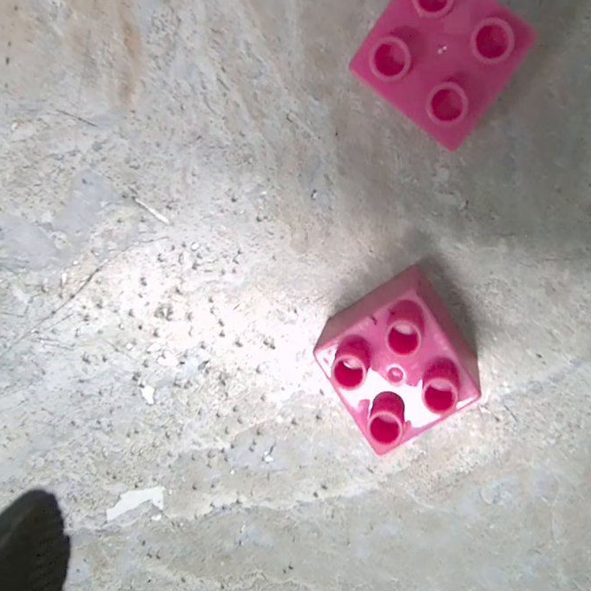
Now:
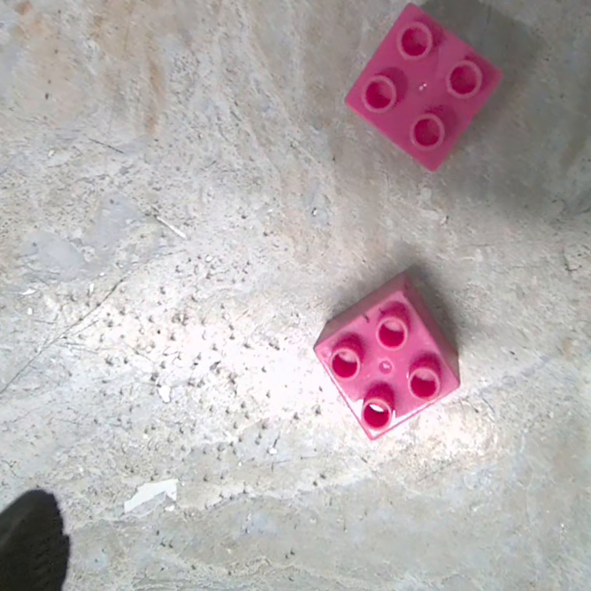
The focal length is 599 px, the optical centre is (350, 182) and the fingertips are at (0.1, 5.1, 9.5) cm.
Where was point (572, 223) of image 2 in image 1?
out of view
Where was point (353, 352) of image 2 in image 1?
[358, 358]
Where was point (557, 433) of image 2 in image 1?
[588, 444]
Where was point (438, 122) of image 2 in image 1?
[460, 92]
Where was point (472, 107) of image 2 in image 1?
[500, 74]
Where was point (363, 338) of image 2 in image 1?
[370, 341]
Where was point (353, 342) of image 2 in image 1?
[358, 347]
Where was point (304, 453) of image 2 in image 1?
[303, 461]
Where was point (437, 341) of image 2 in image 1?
[454, 344]
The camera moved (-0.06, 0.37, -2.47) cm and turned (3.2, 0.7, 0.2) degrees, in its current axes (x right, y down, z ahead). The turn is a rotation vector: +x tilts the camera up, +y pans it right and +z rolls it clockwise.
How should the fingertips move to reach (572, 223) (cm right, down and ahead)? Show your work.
Same point in image 1: out of view, so can't triangulate
Depth by eye ~ 18.2 cm
Right of the camera = (x - centre x) * depth / focal length = (572 - 350) * 18.2 / 599 = 6.7 cm
Down from the camera = (y - centre y) * depth / focal length = (223 - 182) * 18.2 / 599 = 1.2 cm
From the fingertips = (right, down, depth) - fingertips = (6.7, 1.2, 18.2) - (0.1, 5.1, 9.5) = (6.6, -3.9, 8.7) cm
Between the fingers? no
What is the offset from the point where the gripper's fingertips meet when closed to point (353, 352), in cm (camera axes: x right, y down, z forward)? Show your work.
Same point in image 1: (358, 358)
Lens distortion: small
With the camera's turn undone = (358, 358) rotated by (-3.2, -0.7, -0.2) degrees = (351, 395)
Parallax in y = 395 - 352 = 43 px
Pixels from centre = 395 - 182 = 213 px
Depth = (focal length * move down - pixels from centre * move ahead) / parallax = (599 * 0.37 - 213 * (-2.47)) / 43 = (221.63 - (-526.11)) / 43 = 747.74 / 43 = 17.4 cm
Right of the camera ~ 0.1 cm
Down from the camera ~ 4.6 cm
From the fingertips = (right, down, depth) - fingertips = (0.1, 4.6, 17.4) - (0.1, 5.1, 9.5) = (0.0, -0.5, 7.9) cm
Between the fingers? no
